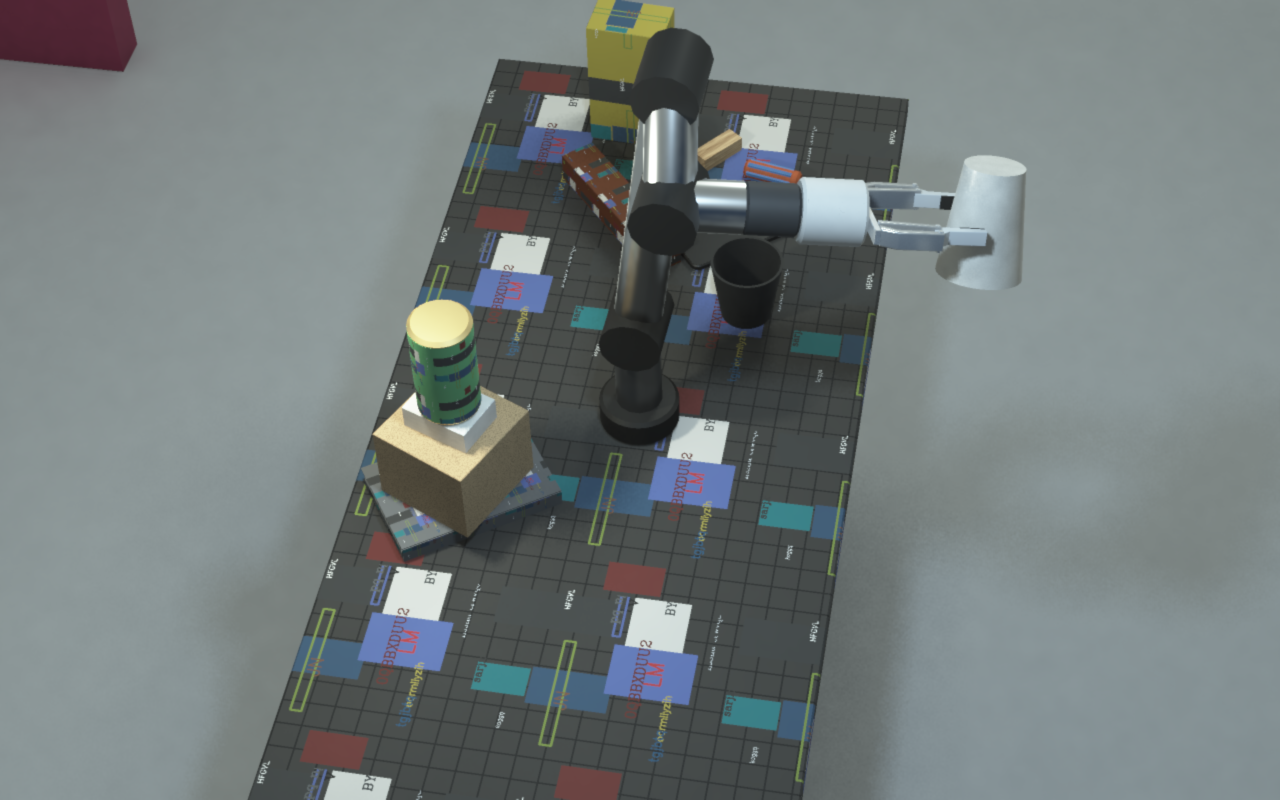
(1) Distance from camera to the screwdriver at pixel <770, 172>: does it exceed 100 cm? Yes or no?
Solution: yes
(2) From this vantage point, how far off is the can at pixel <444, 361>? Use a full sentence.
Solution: Seen from the camera, the can at pixel <444, 361> lies at a depth of 227 cm.
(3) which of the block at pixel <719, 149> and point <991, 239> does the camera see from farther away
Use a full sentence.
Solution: As for the block at pixel <719, 149> and point <991, 239>, the farther away is the block at pixel <719, 149>.
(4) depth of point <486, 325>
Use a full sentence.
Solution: From the lens, point <486, 325> is about 263 cm away.
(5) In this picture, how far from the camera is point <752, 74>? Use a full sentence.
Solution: Point <752, 74> has a depth from the camera of 388 cm.
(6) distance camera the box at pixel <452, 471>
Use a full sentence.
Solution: The distance between the camera and the box at pixel <452, 471> comes out to 234 cm.
